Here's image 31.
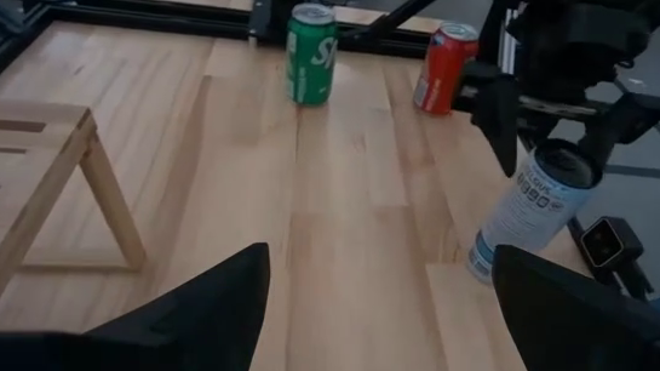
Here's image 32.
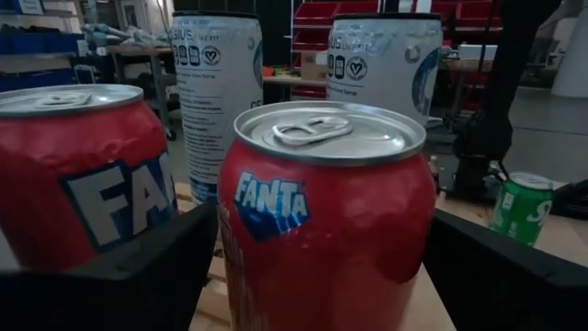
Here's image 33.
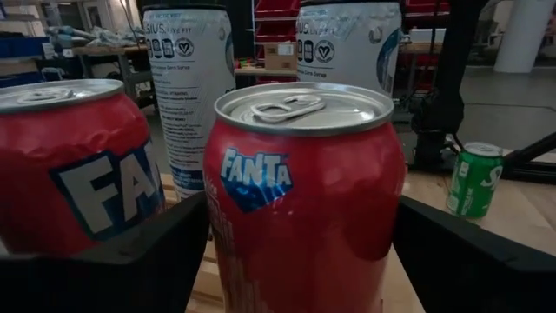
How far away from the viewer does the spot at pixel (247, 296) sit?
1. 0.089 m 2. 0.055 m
1
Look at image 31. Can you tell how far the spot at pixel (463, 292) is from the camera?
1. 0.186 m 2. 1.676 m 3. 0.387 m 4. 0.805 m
3
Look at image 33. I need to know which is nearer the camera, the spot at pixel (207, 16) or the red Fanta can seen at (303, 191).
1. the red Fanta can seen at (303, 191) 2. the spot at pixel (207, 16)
1
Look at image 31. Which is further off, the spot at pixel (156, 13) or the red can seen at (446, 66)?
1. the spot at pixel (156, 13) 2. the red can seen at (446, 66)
1
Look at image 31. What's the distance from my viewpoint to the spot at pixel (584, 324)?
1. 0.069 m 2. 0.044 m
1
